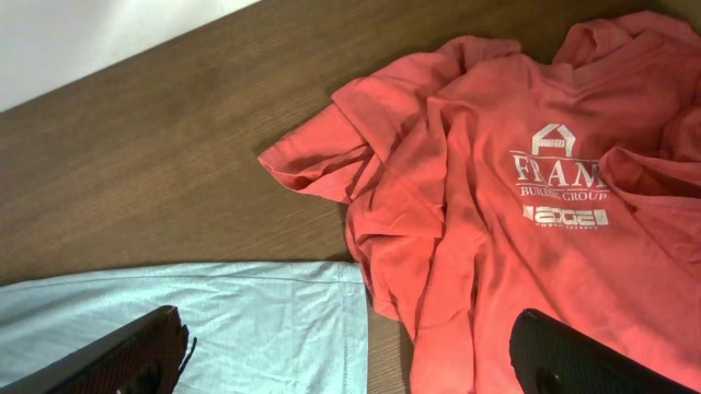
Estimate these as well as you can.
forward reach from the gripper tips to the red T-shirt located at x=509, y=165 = 218 mm
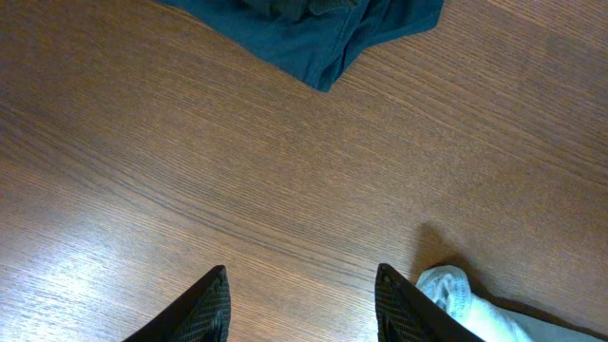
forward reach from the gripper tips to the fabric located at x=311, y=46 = 166 mm
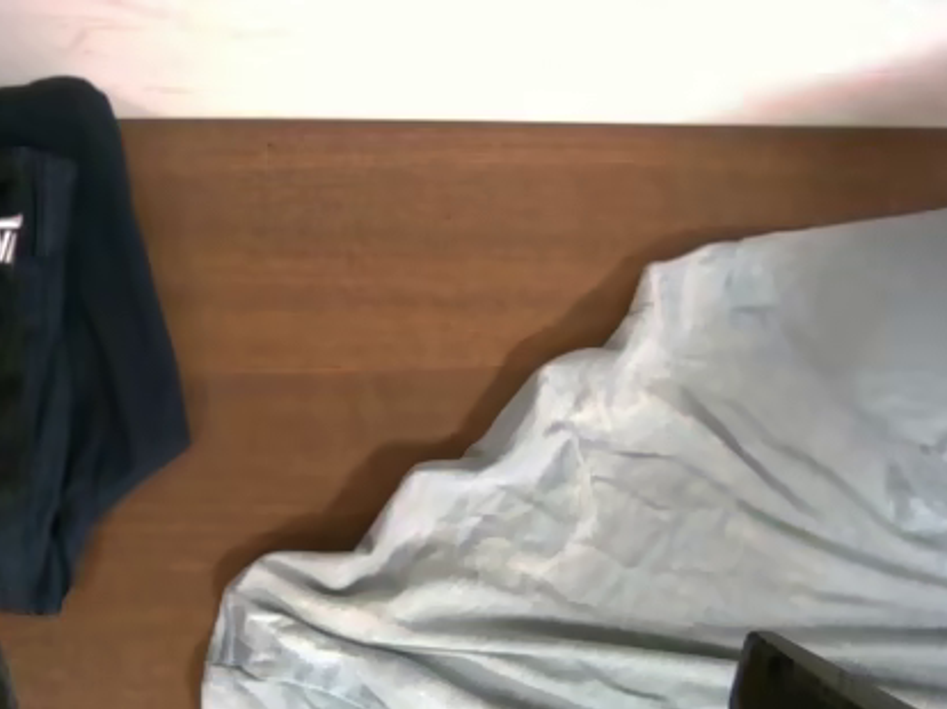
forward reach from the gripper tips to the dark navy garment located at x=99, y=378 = 269 mm
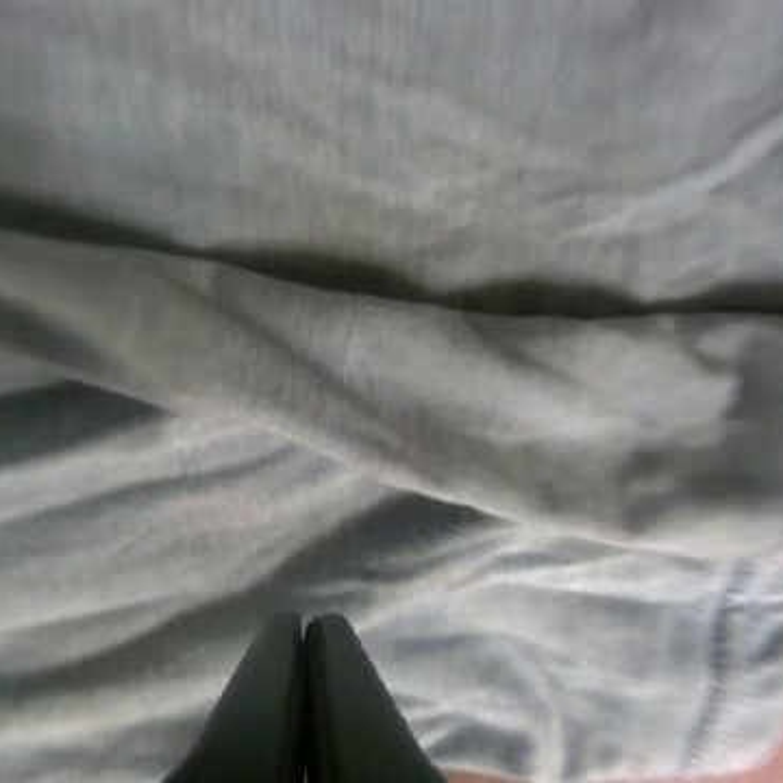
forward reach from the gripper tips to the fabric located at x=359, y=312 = 41 mm
